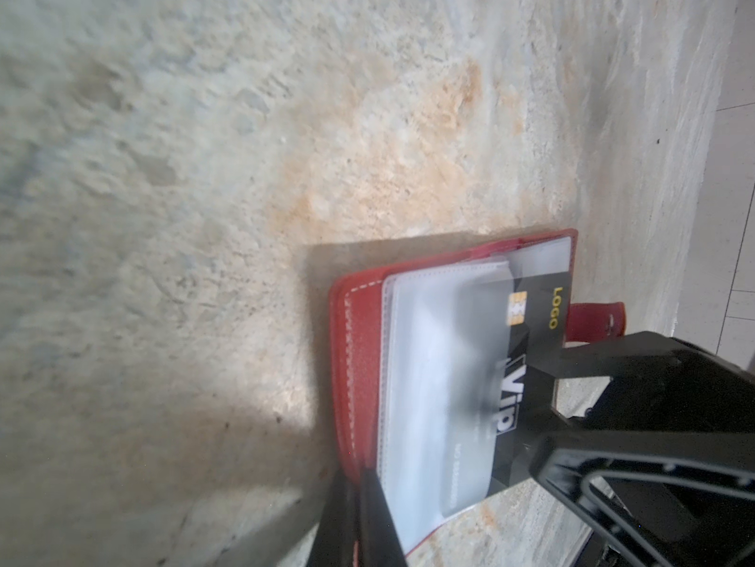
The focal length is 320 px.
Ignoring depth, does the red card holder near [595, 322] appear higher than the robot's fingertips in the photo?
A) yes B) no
A
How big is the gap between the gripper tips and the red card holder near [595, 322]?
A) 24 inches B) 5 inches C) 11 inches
B
